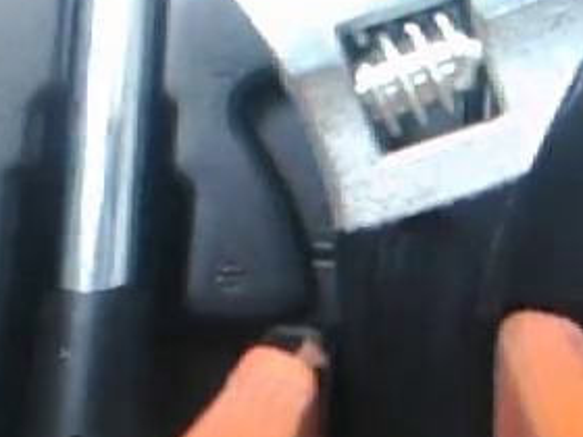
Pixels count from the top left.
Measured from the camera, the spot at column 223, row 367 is 12.6cm away.
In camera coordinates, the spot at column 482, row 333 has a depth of 11.7cm.
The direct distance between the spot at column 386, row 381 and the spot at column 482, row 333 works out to 1.2cm.
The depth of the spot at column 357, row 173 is 10.3cm.
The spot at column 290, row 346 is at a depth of 11.0cm.
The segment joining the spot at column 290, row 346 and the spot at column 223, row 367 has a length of 1.9cm.
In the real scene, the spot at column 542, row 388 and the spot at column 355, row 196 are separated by 2.6cm, point to point.
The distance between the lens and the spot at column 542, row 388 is 9.8cm.
